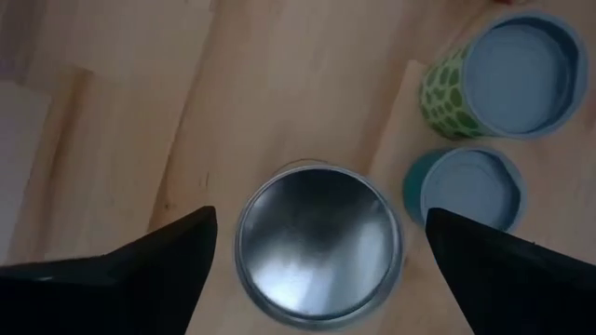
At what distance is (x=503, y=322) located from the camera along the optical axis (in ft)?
0.241

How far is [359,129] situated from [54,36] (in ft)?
0.726

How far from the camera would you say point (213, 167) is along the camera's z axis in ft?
0.701

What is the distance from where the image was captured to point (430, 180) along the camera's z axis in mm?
188

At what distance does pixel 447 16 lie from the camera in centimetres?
21.0

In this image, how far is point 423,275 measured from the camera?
0.727ft

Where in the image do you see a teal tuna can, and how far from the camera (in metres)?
[467,187], 0.192 metres

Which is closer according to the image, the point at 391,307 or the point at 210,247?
the point at 210,247

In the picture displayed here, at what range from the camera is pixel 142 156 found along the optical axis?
0.697ft

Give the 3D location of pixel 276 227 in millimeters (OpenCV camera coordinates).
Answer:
(-9, 22, 117)

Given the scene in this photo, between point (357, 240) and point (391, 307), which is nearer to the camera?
point (357, 240)

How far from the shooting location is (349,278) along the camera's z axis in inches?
4.67

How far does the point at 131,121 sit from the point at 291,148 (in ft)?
0.373

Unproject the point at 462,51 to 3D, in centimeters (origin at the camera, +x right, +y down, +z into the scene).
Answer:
(9.0, -6.6, 16.6)

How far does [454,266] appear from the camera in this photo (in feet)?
0.297

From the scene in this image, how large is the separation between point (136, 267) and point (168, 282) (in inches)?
0.53

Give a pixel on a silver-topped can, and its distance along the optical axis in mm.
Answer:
(317, 244), 117 mm

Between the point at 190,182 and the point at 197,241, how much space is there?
135 millimetres

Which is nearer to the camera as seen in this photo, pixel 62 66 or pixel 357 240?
pixel 357 240
